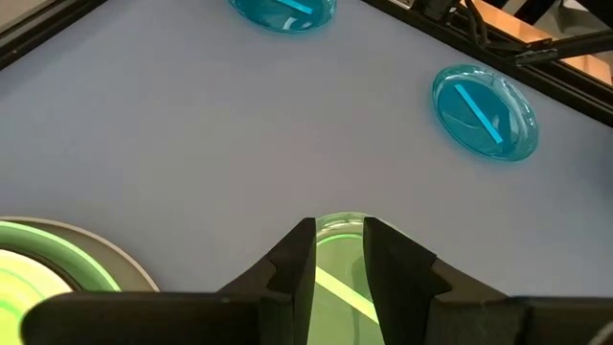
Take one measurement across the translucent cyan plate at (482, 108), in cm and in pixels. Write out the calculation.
True size ≈ 16.0 cm
Edges: (440, 72), (530, 154)
Size in the image = √((530 − 440)² + (154 − 72)²) = 122 px
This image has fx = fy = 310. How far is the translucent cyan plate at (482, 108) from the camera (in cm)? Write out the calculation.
Depth = focal length × true size / size in the image = 310 × 16.0 / 122 = 40.7 cm
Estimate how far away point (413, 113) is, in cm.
39.4
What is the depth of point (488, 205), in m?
0.354
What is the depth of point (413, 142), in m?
0.372
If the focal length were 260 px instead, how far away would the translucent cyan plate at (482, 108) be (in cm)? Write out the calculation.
Depth = focal length × true size / size in the image = 260 × 16.0 / 122 = 34.1 cm
